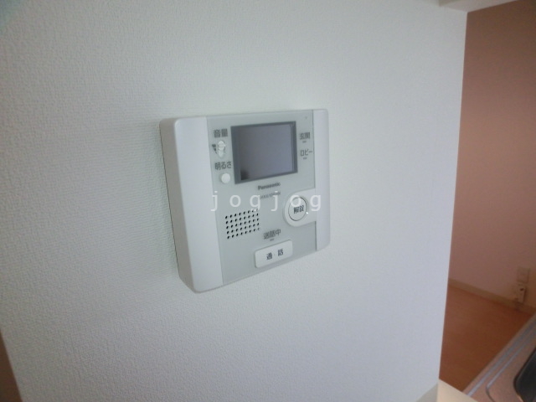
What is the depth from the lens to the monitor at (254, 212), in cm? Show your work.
Edge pixels: (213, 115), (212, 290)
Physical size across the view: about 17.8 cm
Size in the image = sqrt((213 - 212)^2 + (290 - 115)^2) = 175 px
Focal length: about 330 px
Depth = focal length * physical size / size in the image = 330 * 17.8 / 175 = 33.6 cm
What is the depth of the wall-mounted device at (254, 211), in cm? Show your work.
Edge pixels: (226, 114), (226, 285)
Physical size across the view: about 17.4 cm
Size in the image = 285 - 114 = 171 px
Depth = focal length * physical size / size in the image = 330 * 17.4 / 171 = 33.6 cm
